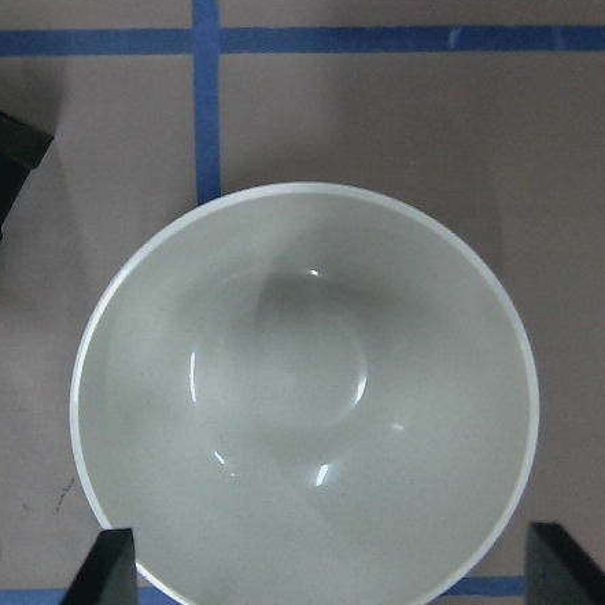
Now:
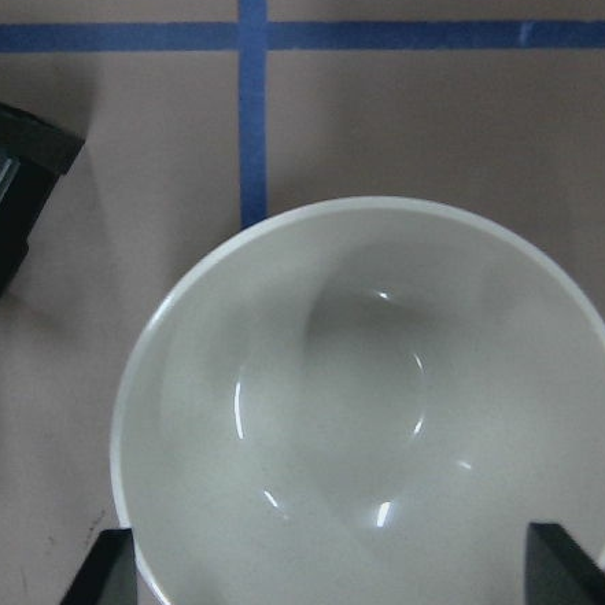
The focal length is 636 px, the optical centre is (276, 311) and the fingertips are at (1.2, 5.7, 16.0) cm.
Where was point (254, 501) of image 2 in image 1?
[209, 465]
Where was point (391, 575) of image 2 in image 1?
[333, 529]
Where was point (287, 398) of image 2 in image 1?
[240, 371]
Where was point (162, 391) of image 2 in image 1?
[120, 362]
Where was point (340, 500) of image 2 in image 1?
[288, 462]
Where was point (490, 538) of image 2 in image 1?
[420, 494]
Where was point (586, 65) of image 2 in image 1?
[510, 66]
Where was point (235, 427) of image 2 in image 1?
[191, 397]
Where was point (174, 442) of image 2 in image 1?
[133, 410]
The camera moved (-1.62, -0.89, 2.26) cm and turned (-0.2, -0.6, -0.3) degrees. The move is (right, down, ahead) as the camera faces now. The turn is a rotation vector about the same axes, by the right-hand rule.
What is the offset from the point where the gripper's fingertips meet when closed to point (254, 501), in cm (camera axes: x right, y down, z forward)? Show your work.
Same point in image 1: (209, 465)
Lens distortion: small
Without the rotation = (209, 465) rotated by (0.2, 0.6, 0.3) degrees = (215, 462)
Parallax in x = 215 - 254 = -39 px
Pixels from centre = 215 - 276 = -61 px
Depth = (focal length × move right - pixels from centre × move ahead) / parallax = (636 × (-1.62) - (-61) × 2.26) / (-39) = (-1030.32 - (-137.86)) / (-39) = -892.46 / (-39) = 22.9 cm
Right of the camera = (x - centre x) × depth / focal length = (254 - 276) × 22.9 / 636 = -0.8 cm
Down from the camera = (y - centre y) × depth / focal length = (501 - 311) × 22.9 / 636 = 6.8 cm
From the fingertips = (right, down, depth) - fingertips = (-0.8, 6.8, 22.9) - (1.2, 5.7, 16.0) = (-2.0, 1.1, 6.9) cm
Between the fingers? no
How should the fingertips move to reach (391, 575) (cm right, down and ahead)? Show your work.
Same point in image 1: (333, 529)
Lens distortion: small
Without the rotation = (333, 529) rotated by (0.2, 0.6, 0.3) degrees = (339, 527)
Parallax in x = 339 - 391 = -52 px
Pixels from centre = 339 - 276 = 63 px
Depth = (focal length × move right - pixels from centre × move ahead) / parallax = (636 × (-1.62) - 63 × 2.26) / (-52) = (-1030.32 - 142.38) / (-52) = -1172.7 / (-52) = 22.6 cm
Right of the camera = (x - centre x) × depth / focal length = (391 - 276) × 22.6 / 636 = 4.1 cm
Down from the camera = (y - centre y) × depth / focal length = (575 - 311) × 22.6 / 636 = 9.4 cm
From the fingertips = (right, down, depth) - fingertips = (4.1, 9.4, 22.6) - (1.2, 5.7, 16.0) = (2.9, 3.7, 6.6) cm
Between the fingers? no
